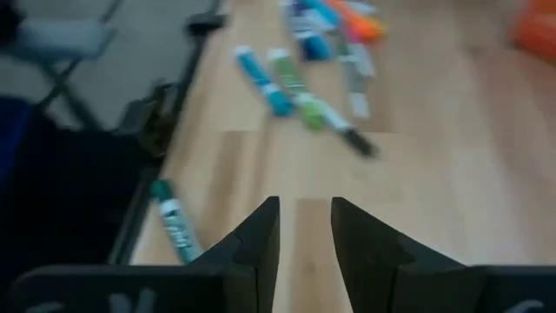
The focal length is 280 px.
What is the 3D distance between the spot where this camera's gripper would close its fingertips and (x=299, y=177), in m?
0.156

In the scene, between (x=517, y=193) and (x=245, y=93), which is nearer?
(x=517, y=193)

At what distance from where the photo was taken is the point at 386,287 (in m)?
0.063

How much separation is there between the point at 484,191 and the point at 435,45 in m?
0.188

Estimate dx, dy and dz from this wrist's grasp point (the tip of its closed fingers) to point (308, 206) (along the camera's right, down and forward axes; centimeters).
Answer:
(1.6, 2.4, 14.0)

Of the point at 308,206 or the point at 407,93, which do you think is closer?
the point at 308,206

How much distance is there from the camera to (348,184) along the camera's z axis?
25.5 cm

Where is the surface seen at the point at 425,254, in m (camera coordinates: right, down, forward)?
(0.033, 0.022, 0.063)

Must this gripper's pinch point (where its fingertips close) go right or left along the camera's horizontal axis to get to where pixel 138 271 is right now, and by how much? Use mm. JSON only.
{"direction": "left", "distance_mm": 28}

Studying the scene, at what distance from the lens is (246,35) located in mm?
387

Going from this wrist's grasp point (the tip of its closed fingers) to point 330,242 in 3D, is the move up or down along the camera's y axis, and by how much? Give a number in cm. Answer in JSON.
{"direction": "down", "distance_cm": 5.1}

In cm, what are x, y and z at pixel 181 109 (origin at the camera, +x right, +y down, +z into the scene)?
(-11.4, -5.6, 32.9)

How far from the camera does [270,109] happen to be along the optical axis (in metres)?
0.312

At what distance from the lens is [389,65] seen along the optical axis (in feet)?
1.063

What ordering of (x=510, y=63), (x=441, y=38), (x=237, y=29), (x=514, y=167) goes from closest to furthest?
(x=514, y=167), (x=510, y=63), (x=441, y=38), (x=237, y=29)

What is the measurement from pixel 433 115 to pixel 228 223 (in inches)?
8.93

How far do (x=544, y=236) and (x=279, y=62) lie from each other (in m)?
0.288

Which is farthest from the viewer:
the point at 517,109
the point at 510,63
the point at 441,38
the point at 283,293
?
the point at 441,38

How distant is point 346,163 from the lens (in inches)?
10.45

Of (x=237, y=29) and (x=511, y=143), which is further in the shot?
(x=237, y=29)

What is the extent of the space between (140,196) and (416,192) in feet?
0.840

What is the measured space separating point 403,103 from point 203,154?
215 mm

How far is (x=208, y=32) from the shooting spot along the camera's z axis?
403 mm

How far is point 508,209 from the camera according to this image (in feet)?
0.740

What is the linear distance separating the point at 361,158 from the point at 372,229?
7.83 inches

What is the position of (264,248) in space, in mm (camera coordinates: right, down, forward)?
(-3, 21, 67)

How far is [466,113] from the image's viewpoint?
27.7 cm
